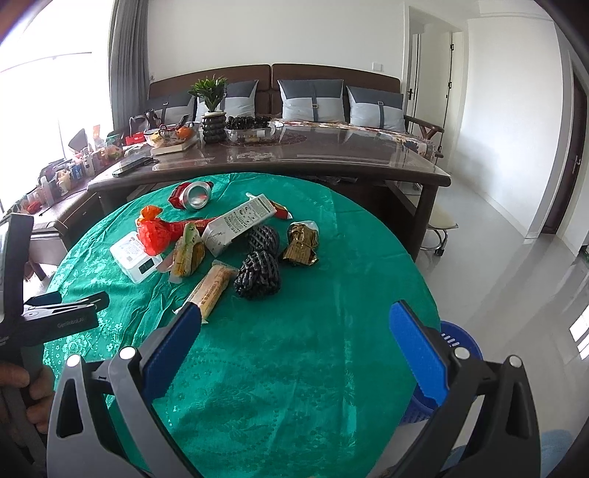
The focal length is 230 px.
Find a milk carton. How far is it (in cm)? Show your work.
Location: (239, 224)
Edge pixels: (228, 211), (244, 232)
Span in the image = √((244 − 228)² + (232 − 211)²) = 26 px
True span ≈ 3.9 cm
Depth = focal length × true span ÷ span in the image = 230 × 3.9 ÷ 26 = 34.5 cm
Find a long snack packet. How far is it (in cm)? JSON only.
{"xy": [214, 291], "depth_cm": 24.8}
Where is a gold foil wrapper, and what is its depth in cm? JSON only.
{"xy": [300, 245], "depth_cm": 31.9}
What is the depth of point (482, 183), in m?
1.82
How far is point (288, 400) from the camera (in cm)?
17.0
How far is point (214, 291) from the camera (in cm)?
24.9
